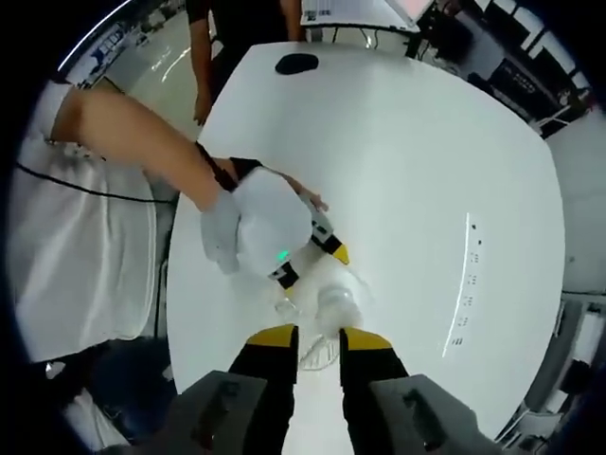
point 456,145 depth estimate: 32.2 cm
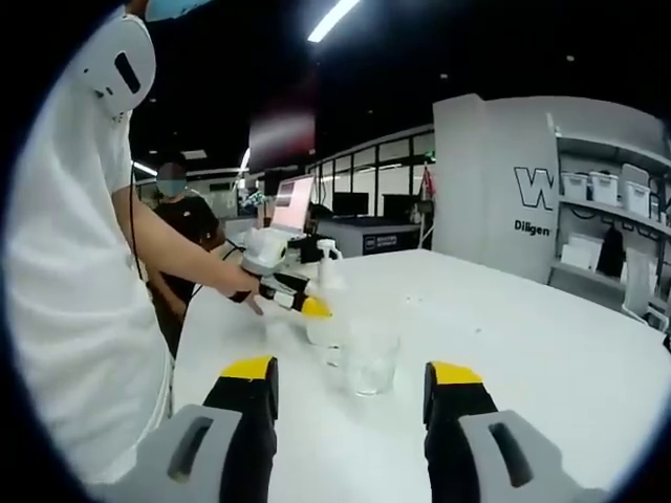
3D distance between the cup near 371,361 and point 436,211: 339.5 cm
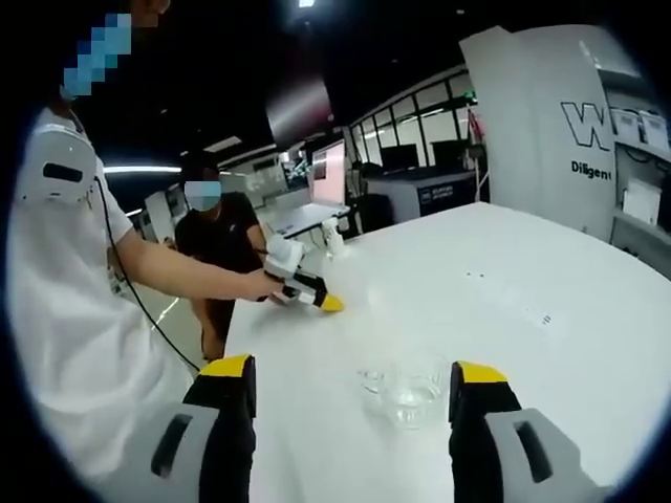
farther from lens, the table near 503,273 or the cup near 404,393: The table
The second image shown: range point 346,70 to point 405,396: 314.4 cm
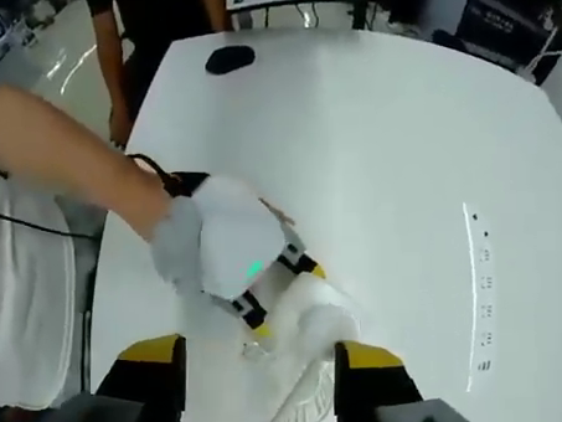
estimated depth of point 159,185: 22.1 cm
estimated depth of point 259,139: 39.2 cm
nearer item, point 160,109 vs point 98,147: Point 98,147
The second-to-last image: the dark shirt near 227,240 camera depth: 92.3 cm
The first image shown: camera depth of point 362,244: 31.0 cm
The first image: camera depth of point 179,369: 29.2 cm
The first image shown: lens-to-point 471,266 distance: 29.8 cm
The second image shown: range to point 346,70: 206.0 cm
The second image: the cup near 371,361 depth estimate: 26.0 cm
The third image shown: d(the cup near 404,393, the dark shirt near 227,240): 95.6 cm
